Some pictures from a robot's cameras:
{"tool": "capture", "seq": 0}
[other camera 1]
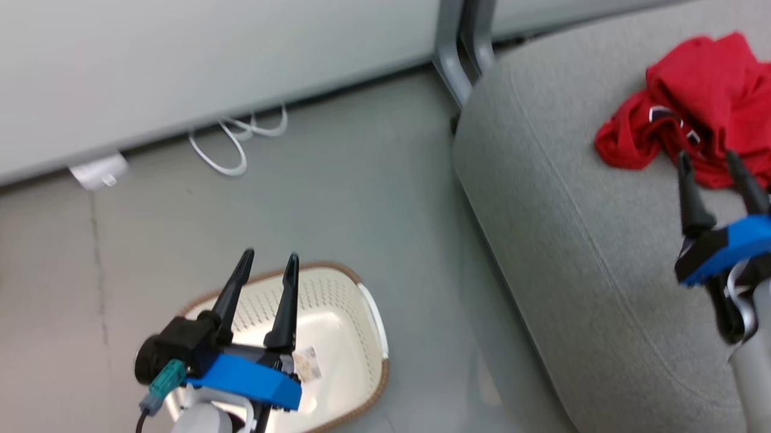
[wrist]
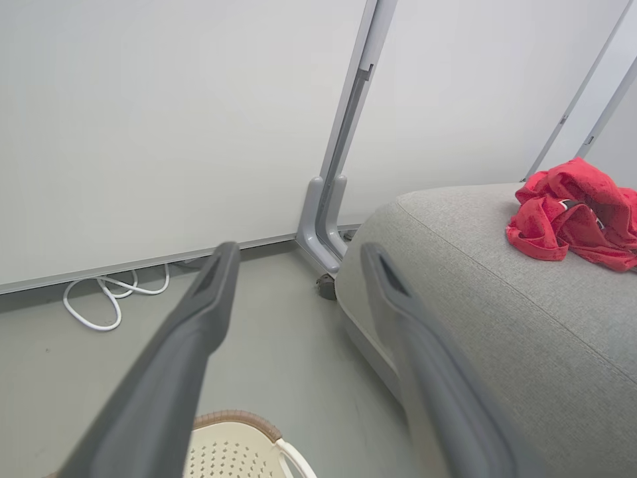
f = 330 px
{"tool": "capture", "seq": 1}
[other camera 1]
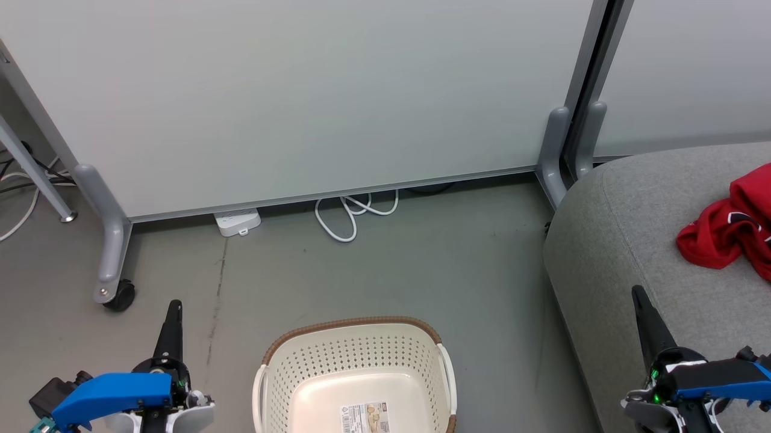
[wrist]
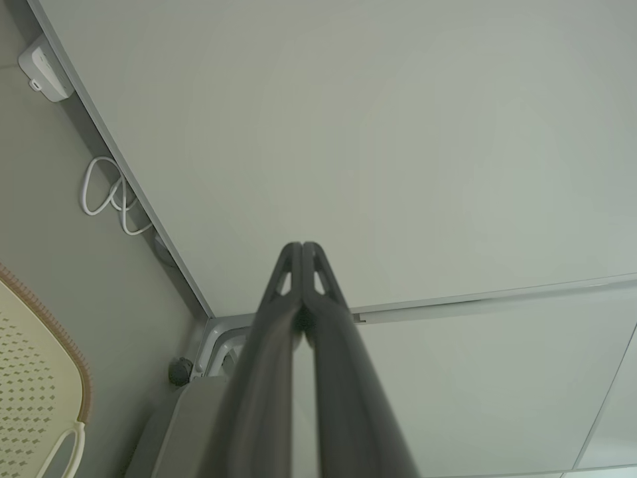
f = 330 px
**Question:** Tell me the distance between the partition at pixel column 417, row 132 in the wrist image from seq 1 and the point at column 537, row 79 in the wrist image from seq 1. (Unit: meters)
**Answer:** 0.22 meters.

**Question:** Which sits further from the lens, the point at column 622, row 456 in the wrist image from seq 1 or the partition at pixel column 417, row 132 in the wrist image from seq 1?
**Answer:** The point at column 622, row 456 in the wrist image from seq 1.

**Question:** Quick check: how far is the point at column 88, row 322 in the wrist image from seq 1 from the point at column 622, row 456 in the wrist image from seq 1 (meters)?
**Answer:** 2.01 meters.

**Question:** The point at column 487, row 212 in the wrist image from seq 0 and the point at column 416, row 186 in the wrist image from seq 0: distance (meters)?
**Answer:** 0.54 meters.

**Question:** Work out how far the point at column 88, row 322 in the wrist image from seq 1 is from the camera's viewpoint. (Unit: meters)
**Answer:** 0.60 meters.

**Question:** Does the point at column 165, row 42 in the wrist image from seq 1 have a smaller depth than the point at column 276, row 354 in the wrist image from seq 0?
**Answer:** Yes.

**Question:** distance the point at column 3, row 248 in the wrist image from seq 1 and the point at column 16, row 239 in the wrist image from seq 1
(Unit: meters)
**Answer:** 0.03 meters.

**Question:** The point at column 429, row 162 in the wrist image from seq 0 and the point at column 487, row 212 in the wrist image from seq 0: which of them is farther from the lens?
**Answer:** The point at column 429, row 162 in the wrist image from seq 0.

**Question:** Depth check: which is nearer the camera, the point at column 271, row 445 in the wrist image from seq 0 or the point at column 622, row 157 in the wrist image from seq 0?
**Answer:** The point at column 271, row 445 in the wrist image from seq 0.

